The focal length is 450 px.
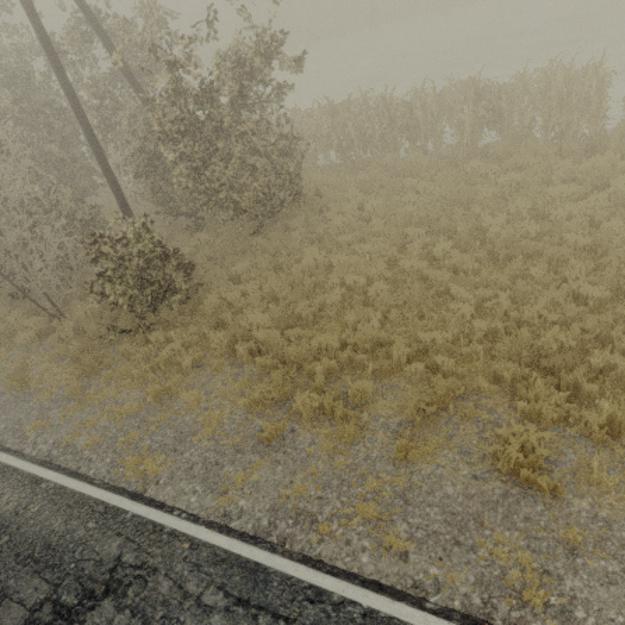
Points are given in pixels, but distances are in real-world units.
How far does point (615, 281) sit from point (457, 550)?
5890 millimetres

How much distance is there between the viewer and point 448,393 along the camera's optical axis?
23.0 feet

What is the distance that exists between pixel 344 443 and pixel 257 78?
30.0ft

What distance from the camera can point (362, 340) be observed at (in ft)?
28.5

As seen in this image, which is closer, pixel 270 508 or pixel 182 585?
pixel 182 585

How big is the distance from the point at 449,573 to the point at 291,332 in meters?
5.55

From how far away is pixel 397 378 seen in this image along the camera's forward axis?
810 centimetres

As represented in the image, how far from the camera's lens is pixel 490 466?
6200mm

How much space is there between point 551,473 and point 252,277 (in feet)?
27.8

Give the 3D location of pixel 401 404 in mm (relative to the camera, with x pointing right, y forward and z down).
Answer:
(1385, 6870, 1456)

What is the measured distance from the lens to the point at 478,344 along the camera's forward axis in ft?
26.5

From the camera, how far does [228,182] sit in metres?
12.4

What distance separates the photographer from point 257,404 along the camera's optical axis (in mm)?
8304

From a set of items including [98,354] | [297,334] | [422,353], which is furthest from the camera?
[98,354]

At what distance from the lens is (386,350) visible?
28.8 ft

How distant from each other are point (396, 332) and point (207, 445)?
14.0ft

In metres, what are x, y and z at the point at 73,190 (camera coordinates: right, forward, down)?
(-7.60, 14.45, -3.79)

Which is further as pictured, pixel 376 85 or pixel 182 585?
pixel 376 85

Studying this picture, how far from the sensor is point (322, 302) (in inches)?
409

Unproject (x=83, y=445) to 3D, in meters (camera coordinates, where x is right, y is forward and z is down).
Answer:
(-4.55, 8.55, 2.65)

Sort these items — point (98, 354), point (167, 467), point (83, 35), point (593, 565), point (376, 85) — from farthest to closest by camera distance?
1. point (376, 85)
2. point (83, 35)
3. point (98, 354)
4. point (167, 467)
5. point (593, 565)

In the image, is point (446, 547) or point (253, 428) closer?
point (446, 547)

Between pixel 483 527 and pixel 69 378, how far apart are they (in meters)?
9.54
